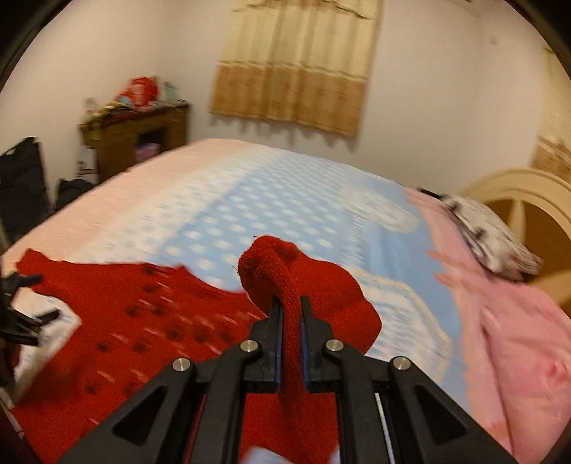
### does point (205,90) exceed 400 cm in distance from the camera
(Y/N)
N.

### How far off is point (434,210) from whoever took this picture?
91.9 cm.

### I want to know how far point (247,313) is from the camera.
36.7 cm.

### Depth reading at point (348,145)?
183.5 cm.

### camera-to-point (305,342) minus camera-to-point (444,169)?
-153.3 cm.

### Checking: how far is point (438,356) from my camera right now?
32.8 cm.

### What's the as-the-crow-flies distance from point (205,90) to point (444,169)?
258.0 cm.

